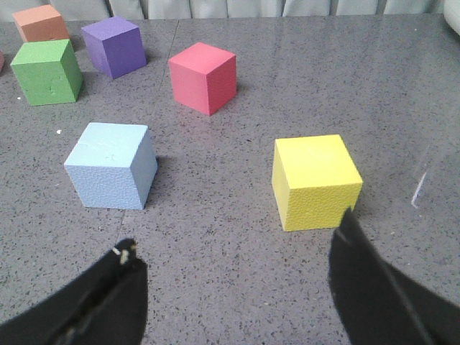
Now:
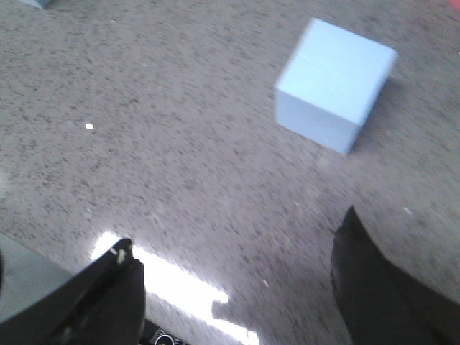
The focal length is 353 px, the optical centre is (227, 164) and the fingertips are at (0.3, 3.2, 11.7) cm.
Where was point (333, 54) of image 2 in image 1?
[105, 137]
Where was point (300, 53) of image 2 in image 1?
[80, 142]
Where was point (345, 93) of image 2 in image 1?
[117, 154]
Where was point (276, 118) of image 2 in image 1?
[82, 204]
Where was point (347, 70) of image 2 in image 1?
[117, 143]
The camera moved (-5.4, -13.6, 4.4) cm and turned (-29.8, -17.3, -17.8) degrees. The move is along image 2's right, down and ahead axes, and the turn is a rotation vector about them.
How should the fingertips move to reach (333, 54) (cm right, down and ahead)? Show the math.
Same point in image 1: (105, 137)
Lens distortion: small
Corrected for the turn = (105, 137) rotated by (29.8, 17.3, 17.8) degrees = (251, -94)
Shift in y = -94 - 54 = -148 px
Pixels from centre = -94 - 164 = -258 px
Depth = (focal length × move down - pixels from centre × move ahead) / shift = (353 × (-13.6) - (-258) × 4.4) / (-148) = (-4800.8 - (-1135.2)) / (-148) = -3665.6 / (-148) = 24.8 cm
Right of the camera ≈ 7.3 cm
Down from the camera ≈ -7.6 cm
From the fingertips = (right, down, depth) - fingertips = (7.3, -7.6, 24.8) - (0.3, 3.2, 11.7) = (7.0, -10.8, 13.1) cm
Between the fingers? no
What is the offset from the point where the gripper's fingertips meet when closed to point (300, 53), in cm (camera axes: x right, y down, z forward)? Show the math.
Same point in image 1: (80, 142)
Lens distortion: small
Corrected for the turn = (80, 142) rotated by (29.8, 17.3, 17.8) degrees = (224, -93)
Shift in y = -93 - 53 = -146 px
Pixels from centre = -93 - 164 = -257 px
Depth = (focal length × move down - pixels from centre × move ahead) / shift = (353 × (-13.6) - (-257) × 4.4) / (-146) = (-4800.8 - (-1130.8)) / (-146) = -3670 / (-146) = 25.1 cm
Right of the camera = (x - centre x) × depth / focal length = (300 - 227) × 25.1 / 353 = 5.2 cm
Down from the camera = (y - centre y) × depth / focal length = (53 - 164) × 25.1 / 353 = -7.9 cm
From the fingertips = (right, down, depth) - fingertips = (5.2, -7.9, 25.1) - (0.3, 3.2, 11.7) = (4.9, -11.1, 13.4) cm
Between the fingers? no
